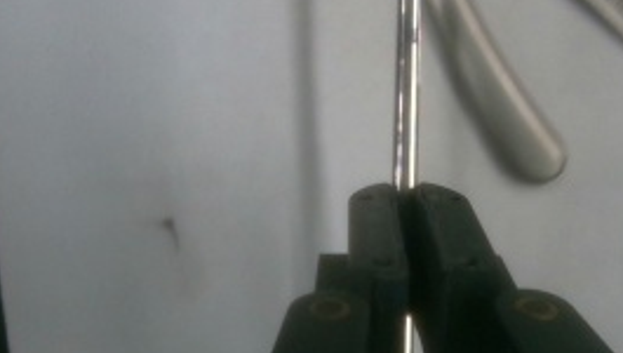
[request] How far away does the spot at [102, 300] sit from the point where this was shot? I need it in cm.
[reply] approximately 14.8 cm
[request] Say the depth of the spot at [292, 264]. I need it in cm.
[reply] approximately 15.2 cm
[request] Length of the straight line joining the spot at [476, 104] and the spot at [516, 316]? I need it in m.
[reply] approximately 0.103 m
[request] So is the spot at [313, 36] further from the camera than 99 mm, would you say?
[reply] yes
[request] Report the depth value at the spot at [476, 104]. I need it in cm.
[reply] approximately 15.3 cm
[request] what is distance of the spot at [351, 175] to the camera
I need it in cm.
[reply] approximately 15.2 cm
